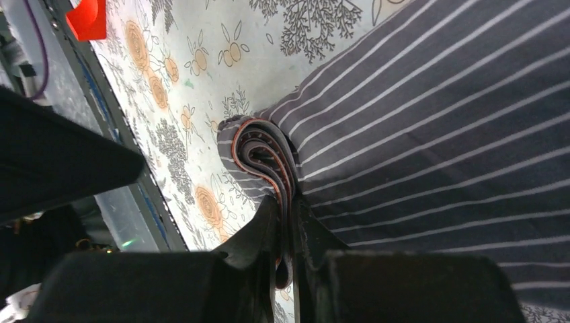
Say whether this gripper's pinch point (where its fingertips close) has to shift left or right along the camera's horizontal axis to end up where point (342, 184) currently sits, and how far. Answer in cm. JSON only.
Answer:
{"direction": "right", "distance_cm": 2.3}

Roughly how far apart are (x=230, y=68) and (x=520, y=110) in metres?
0.13

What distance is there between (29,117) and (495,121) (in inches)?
5.96

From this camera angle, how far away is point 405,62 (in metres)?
0.09

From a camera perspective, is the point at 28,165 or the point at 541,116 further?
the point at 28,165

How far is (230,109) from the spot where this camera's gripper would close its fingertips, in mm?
67

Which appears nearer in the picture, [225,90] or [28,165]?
[28,165]

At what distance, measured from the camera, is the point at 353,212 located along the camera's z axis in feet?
0.39

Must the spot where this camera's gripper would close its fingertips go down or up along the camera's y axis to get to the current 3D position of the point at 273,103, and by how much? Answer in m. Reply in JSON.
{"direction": "up", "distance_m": 0.049}

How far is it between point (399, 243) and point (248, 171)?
70 mm

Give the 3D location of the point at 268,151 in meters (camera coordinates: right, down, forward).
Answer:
(-0.009, -0.006, 0.133)

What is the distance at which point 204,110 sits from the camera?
19.9cm

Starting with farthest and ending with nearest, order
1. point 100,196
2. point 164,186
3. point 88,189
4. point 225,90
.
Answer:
point 100,196 > point 164,186 > point 225,90 > point 88,189

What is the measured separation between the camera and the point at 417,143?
92mm

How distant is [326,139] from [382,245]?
0.05 m

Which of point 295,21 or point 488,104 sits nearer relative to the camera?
point 488,104

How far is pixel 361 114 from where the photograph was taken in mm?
102

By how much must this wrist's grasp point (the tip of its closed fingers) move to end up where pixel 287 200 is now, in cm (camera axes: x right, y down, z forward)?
(0.1, -0.2, -1.7)

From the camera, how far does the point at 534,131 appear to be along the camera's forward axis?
0.232 feet

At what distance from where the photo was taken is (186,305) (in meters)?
0.03

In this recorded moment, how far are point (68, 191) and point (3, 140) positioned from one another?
26 millimetres

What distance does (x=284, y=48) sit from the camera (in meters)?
0.13

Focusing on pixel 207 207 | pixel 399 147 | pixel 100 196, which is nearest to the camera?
pixel 399 147

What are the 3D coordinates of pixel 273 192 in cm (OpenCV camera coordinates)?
(-0.7, 1.3, 13.8)

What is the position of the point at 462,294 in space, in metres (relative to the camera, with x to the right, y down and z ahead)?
(0.018, 0.014, 0.030)

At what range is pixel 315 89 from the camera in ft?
0.37
